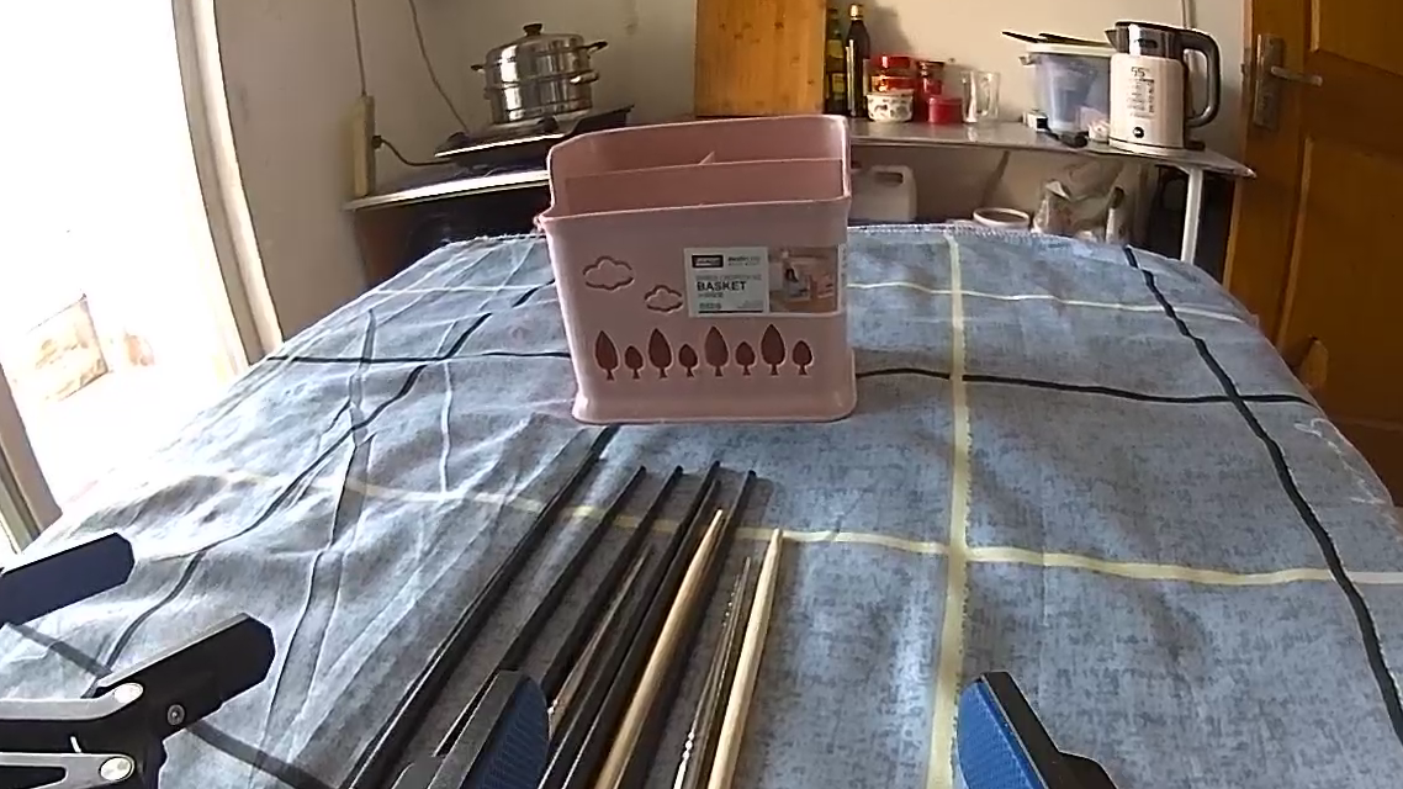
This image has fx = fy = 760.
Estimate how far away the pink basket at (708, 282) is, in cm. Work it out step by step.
Actual span ≈ 13.9 cm
Edges: (555, 275), (844, 267)
Apparent span = √((844 − 555)² + (275 − 267)²) = 289 px
Distance = focal length × actual span / apparent span = 760 × 13.9 / 289 = 36.6 cm
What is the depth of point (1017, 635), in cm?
24.0
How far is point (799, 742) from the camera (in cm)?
21.1
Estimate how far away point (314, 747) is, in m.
0.211
